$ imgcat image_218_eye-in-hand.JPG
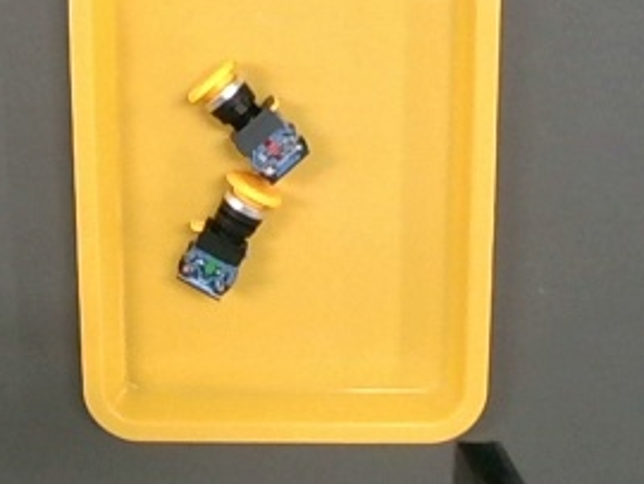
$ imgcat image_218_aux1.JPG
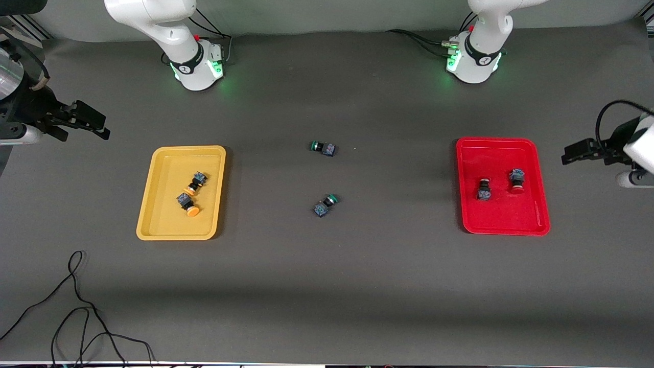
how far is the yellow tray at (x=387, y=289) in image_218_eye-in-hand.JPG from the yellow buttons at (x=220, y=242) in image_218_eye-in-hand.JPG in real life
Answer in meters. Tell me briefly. Approximately 0.121 metres.
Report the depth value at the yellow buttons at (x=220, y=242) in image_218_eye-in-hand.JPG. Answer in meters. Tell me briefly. Roughly 0.589 metres from the viewpoint.
